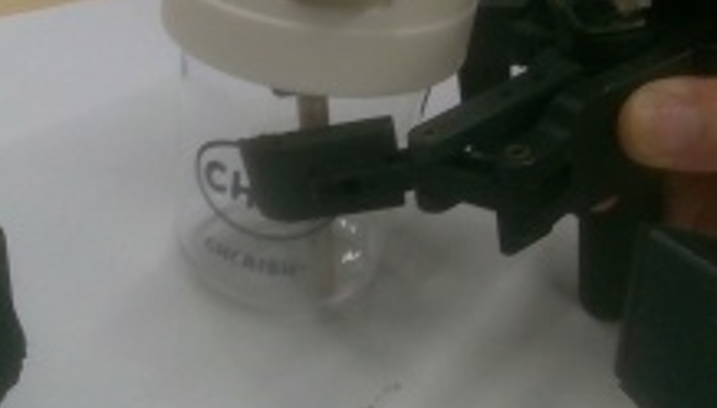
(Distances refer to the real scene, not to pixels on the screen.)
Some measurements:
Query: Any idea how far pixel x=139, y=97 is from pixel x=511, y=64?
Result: roughly 181 mm
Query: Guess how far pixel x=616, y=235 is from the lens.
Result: Around 224 mm.
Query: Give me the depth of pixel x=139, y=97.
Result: About 328 mm from the camera.
